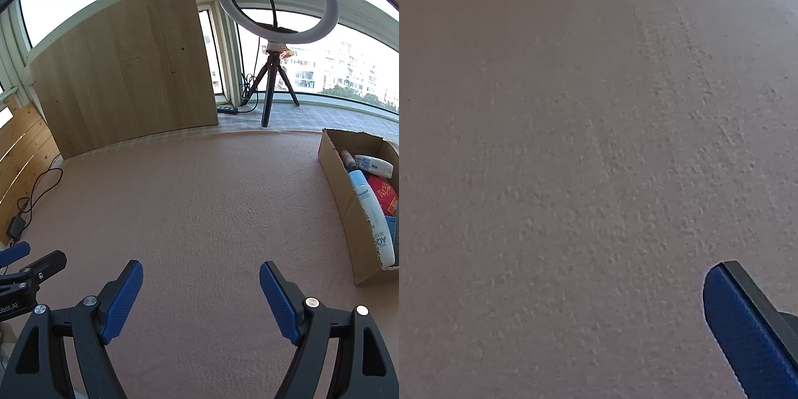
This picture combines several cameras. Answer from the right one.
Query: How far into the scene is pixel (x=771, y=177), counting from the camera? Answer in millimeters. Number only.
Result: 282
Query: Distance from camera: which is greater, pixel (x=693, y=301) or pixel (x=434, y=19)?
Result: pixel (x=434, y=19)
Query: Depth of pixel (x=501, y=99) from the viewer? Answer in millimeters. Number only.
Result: 266
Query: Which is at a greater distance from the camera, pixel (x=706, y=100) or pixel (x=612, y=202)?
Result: pixel (x=706, y=100)
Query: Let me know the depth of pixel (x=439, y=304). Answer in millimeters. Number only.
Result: 209
